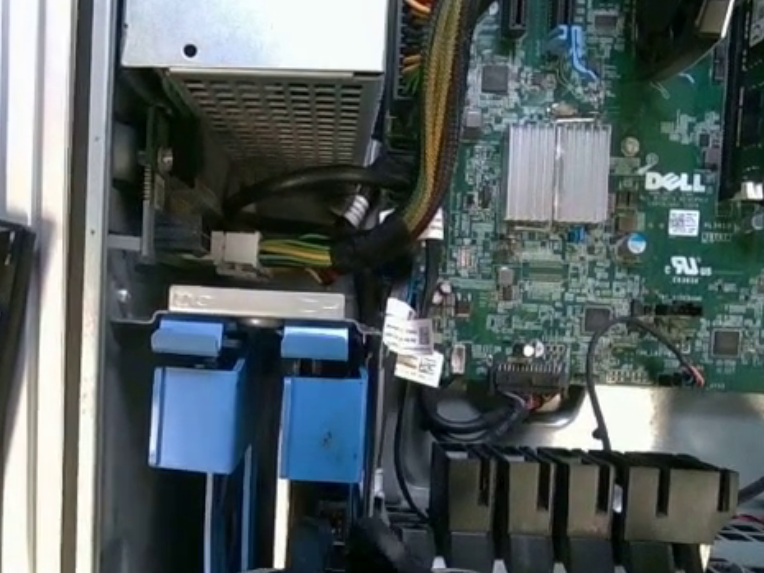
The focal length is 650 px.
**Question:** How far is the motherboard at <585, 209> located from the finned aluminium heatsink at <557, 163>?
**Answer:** The real-world distance between the motherboard at <585, 209> and the finned aluminium heatsink at <557, 163> is approximately 0.9in.

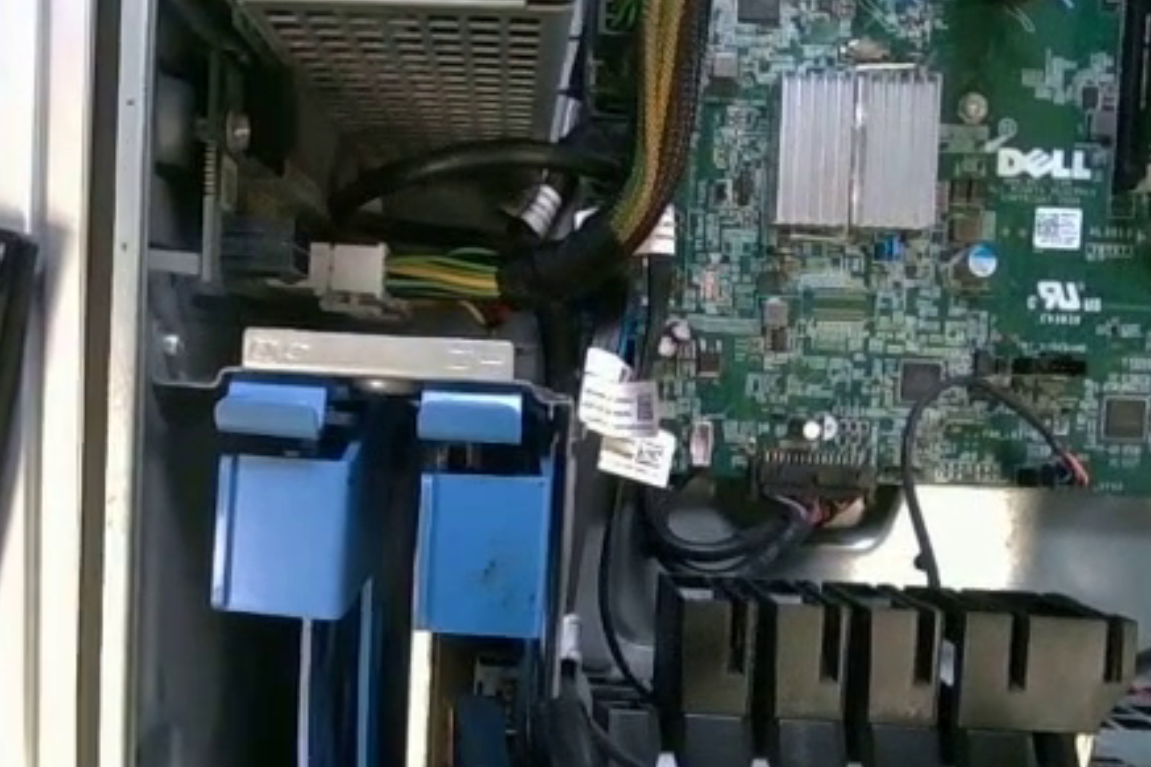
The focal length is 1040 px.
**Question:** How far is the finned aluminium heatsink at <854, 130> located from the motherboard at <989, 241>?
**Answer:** The real-world distance between the finned aluminium heatsink at <854, 130> and the motherboard at <989, 241> is approximately 2.0in.

